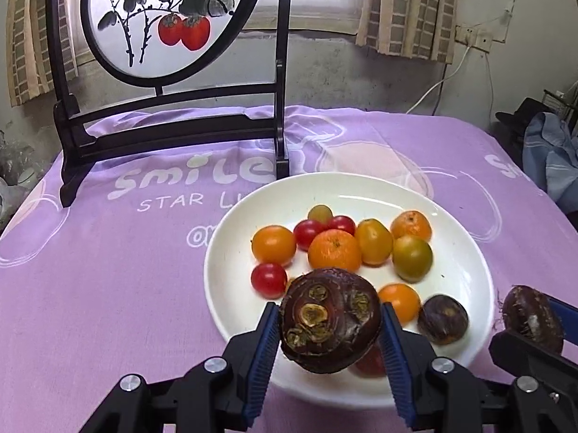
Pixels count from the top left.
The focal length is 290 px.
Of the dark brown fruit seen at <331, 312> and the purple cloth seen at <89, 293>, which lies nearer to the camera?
The dark brown fruit.
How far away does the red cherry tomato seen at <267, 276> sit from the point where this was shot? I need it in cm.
22.4 centimetres.
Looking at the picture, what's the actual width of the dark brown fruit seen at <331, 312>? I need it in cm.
3.8 centimetres.
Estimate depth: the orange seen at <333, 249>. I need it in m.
0.234 metres.
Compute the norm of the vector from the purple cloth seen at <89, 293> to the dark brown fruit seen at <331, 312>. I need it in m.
0.261 metres.
